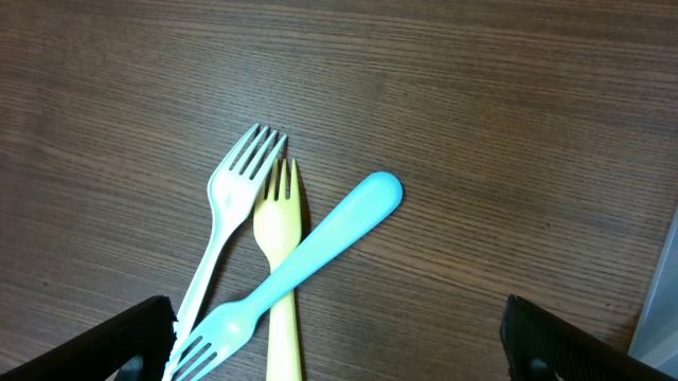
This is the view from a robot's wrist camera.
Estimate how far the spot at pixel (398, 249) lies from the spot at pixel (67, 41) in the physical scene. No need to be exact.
About 10 in.
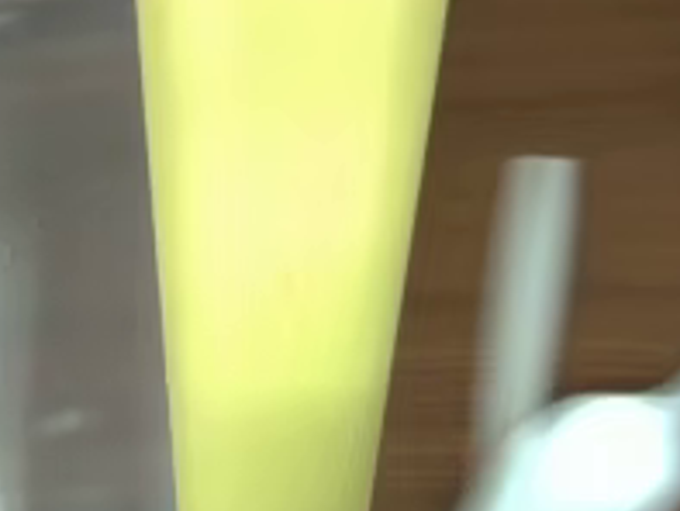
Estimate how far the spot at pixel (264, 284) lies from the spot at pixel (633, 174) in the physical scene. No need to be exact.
About 11 in.
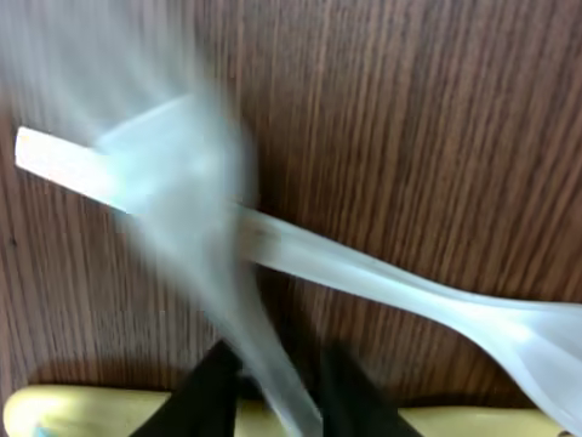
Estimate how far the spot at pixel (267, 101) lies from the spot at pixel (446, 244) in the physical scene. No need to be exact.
About 2 in.
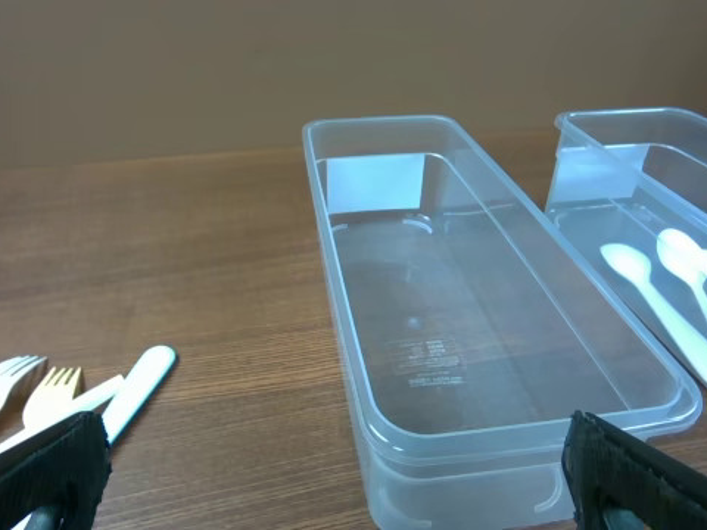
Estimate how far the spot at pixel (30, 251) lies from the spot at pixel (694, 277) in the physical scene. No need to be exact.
About 21 in.
